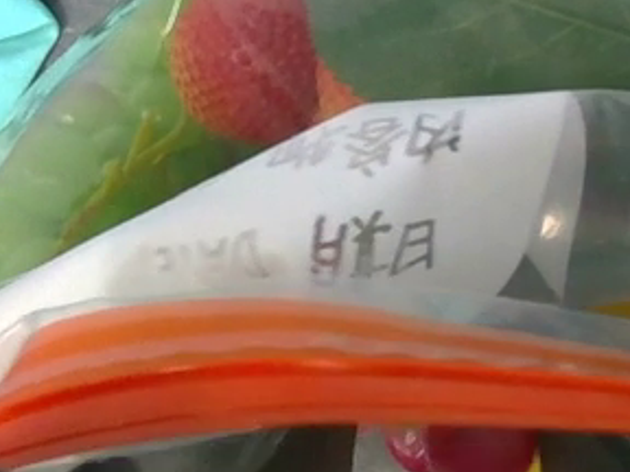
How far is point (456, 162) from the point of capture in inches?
3.48

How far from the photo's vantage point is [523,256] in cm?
8.9

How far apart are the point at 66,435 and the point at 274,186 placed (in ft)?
0.103

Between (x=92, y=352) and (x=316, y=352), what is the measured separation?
0.075 feet

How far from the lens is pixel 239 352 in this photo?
0.266ft

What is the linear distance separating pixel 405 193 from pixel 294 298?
1.6cm

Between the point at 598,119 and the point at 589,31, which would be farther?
the point at 589,31

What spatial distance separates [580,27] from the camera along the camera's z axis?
11.3 cm

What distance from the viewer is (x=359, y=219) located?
88 millimetres

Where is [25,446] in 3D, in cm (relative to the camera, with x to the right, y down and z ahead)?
(-2.7, 2.0, 8.7)

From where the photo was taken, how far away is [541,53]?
115 millimetres

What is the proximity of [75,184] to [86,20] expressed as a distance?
119 millimetres

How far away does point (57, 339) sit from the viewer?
92 millimetres

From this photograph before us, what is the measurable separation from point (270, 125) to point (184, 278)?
0.056 metres

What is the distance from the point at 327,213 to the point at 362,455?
14.5cm

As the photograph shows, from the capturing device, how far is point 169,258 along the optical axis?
0.310 feet

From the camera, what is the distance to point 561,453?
106 mm

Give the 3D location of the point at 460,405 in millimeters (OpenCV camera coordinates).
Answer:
(13, 16, 78)

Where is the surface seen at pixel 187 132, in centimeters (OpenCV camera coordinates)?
(-2.2, -1.8, 15.6)
